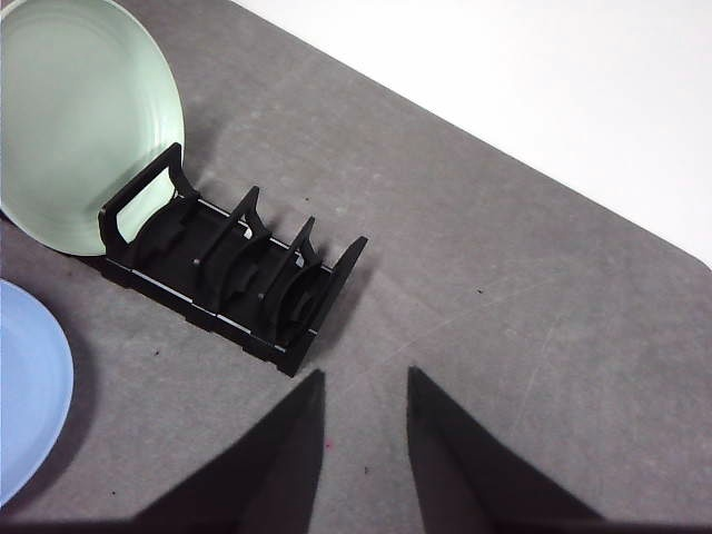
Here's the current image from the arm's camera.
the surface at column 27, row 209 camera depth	360 mm
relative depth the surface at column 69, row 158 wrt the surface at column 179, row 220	-69 mm
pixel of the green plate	column 83, row 117
